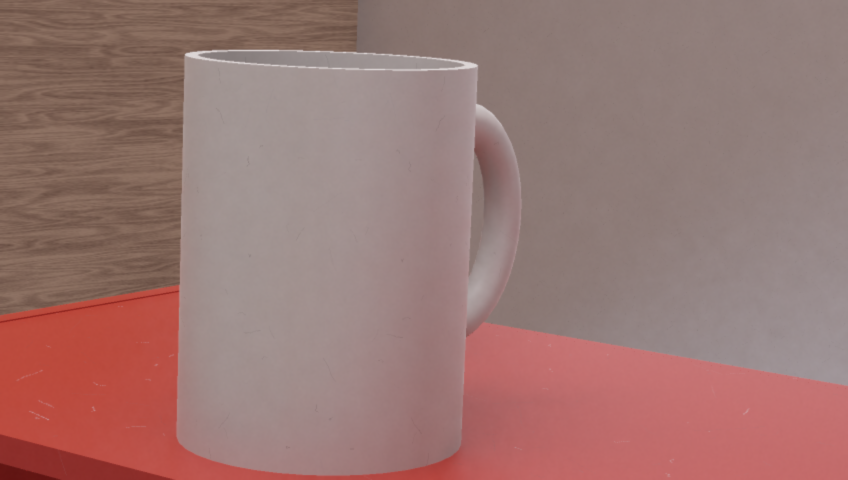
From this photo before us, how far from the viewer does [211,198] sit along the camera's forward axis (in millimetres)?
439

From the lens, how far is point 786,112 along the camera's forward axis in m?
3.419

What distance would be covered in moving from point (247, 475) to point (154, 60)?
350.3 cm

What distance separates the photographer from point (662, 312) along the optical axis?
144.13 inches

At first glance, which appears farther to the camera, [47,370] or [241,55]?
[47,370]

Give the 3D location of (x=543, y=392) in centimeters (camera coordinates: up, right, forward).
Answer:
(-4.2, 3.3, 53.0)

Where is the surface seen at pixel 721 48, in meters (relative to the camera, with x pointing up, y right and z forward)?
(0.349, 0.542, 3.514)

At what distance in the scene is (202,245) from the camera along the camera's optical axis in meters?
0.443

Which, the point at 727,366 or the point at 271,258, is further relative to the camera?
the point at 727,366

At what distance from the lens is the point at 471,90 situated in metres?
0.450

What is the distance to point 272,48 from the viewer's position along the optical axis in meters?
4.081

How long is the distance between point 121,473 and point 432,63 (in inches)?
4.99

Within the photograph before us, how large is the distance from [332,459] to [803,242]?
3.056 meters

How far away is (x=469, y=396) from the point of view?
0.522 metres

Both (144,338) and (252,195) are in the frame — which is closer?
(252,195)

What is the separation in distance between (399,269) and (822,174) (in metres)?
3.023

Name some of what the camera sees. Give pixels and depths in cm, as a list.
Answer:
- mug [334,257]: 43.0 cm

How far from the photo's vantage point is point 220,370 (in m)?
0.442
